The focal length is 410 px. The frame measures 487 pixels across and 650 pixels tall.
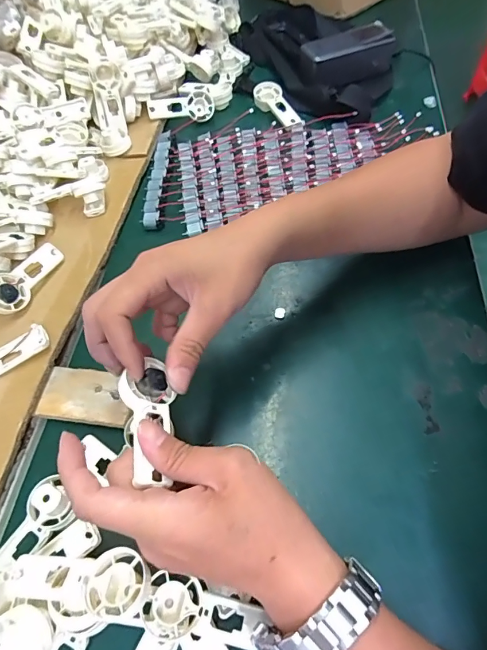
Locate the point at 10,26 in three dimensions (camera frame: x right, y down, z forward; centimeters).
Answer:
(-28.7, -36.6, 51.6)

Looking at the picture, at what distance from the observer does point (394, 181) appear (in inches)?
14.11

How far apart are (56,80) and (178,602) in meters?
0.622

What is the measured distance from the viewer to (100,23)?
23.73 inches

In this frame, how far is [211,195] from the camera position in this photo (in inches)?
19.74

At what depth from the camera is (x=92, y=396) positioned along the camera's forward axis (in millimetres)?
369

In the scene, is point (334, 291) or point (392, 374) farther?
point (334, 291)

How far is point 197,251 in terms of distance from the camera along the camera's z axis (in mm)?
283

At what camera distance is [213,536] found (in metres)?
0.214

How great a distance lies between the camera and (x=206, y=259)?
27.9 cm

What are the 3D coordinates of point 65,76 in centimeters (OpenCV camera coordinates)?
(-23.9, -33.3, 56.1)

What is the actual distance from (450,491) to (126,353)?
0.861 feet

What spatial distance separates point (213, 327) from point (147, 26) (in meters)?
0.553

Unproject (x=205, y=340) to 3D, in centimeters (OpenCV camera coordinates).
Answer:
(-2.6, 1.1, 28.0)

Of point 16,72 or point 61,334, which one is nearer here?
point 61,334

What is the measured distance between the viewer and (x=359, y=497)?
31.7 cm

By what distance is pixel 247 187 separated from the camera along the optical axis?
0.502 m

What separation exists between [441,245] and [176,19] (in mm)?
593

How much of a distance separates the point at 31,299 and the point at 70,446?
0.792 feet

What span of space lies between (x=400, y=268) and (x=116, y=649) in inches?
15.67

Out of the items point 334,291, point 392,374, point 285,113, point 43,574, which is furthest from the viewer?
point 285,113

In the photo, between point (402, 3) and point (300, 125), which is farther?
point (402, 3)

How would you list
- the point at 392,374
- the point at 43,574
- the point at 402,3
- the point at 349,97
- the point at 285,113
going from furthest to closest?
the point at 402,3
the point at 285,113
the point at 349,97
the point at 392,374
the point at 43,574
